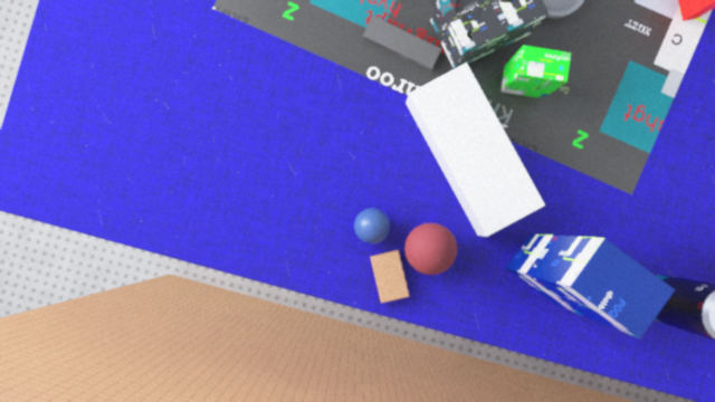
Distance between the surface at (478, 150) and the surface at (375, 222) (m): 0.13 metres
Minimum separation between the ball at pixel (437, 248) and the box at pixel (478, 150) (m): 0.03 metres
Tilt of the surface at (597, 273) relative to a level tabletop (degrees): 0°
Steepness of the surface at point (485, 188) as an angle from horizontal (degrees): 0°
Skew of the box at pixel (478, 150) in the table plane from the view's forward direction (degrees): 25°
